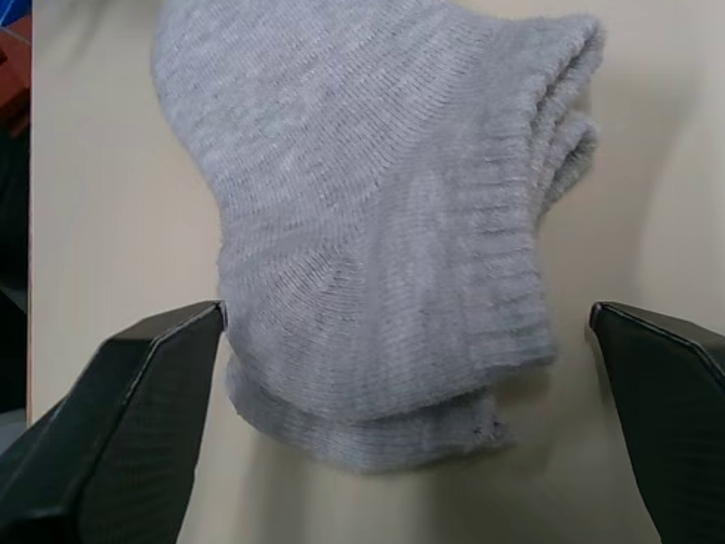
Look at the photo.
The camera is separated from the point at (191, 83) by 6 in.
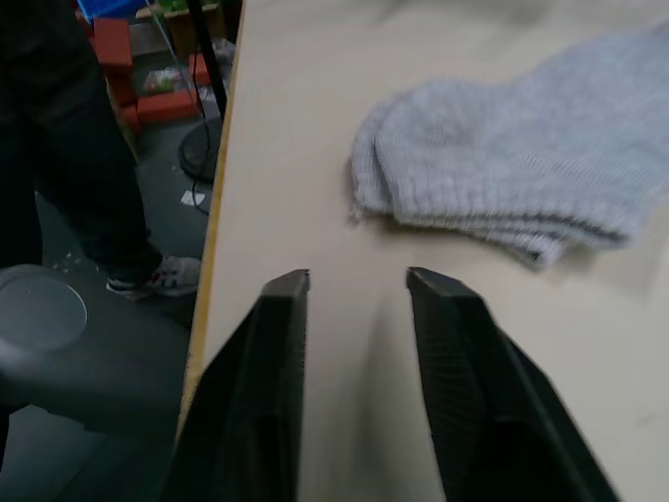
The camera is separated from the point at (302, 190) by 6 in.
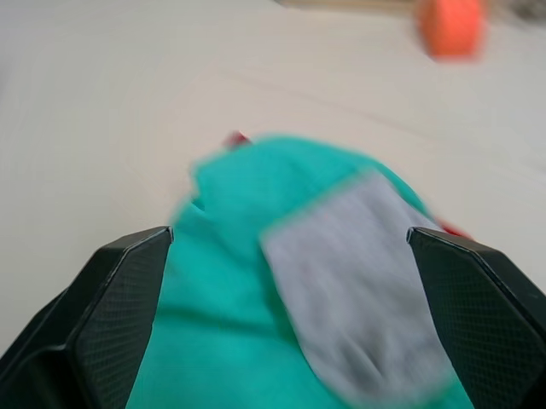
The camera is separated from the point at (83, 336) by 2 in.
